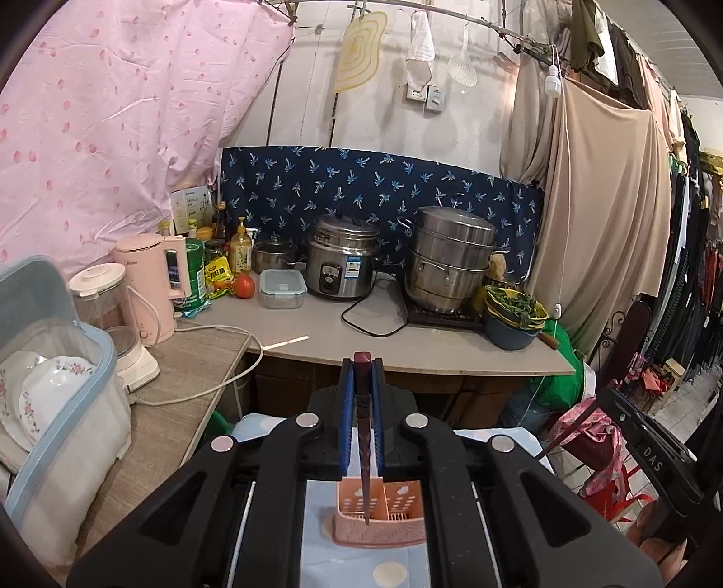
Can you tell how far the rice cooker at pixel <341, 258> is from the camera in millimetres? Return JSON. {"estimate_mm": 881}
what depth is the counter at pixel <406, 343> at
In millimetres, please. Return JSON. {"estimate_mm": 789}
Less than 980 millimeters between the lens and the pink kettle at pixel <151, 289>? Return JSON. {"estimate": true}
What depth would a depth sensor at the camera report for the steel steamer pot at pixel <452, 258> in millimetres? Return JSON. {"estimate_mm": 809}
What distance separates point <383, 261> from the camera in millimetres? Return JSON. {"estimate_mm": 1232}
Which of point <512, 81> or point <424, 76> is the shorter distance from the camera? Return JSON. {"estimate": "point <424, 76>"}
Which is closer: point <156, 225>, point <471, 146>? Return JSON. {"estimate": "point <156, 225>"}
